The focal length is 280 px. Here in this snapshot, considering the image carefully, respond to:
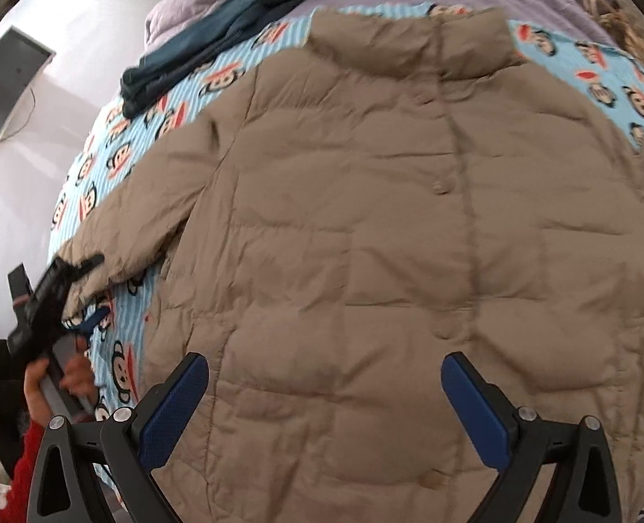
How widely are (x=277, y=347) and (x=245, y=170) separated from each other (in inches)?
5.81

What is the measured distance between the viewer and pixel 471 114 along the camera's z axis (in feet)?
0.616

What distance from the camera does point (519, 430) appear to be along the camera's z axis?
52mm

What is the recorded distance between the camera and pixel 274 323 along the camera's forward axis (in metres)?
0.181

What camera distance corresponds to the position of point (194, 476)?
0.175 metres

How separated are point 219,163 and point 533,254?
0.264 m

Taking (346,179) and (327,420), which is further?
(346,179)

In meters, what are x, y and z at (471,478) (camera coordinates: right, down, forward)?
(0.097, 0.139, 0.116)

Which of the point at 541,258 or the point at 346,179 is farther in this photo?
the point at 346,179

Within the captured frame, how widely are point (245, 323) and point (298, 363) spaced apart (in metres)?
0.051

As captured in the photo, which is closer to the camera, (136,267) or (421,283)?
(421,283)

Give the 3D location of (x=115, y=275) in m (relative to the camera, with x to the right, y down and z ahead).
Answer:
(-0.242, 0.013, 0.257)

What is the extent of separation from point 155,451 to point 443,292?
16.7 centimetres

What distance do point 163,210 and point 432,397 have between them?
0.914 feet

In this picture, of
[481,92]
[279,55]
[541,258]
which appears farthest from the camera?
[279,55]

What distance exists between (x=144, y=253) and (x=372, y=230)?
22.5cm

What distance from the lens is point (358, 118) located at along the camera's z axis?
21.2 cm

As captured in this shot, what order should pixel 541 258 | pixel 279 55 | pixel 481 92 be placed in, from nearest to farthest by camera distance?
pixel 541 258 → pixel 481 92 → pixel 279 55

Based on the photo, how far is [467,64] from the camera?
0.632 feet

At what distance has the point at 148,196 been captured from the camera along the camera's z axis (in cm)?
25.4

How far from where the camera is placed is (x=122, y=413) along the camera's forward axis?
0.196 ft

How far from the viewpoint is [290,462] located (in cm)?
15.5

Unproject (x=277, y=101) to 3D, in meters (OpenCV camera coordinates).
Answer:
(-0.042, -0.153, 0.230)
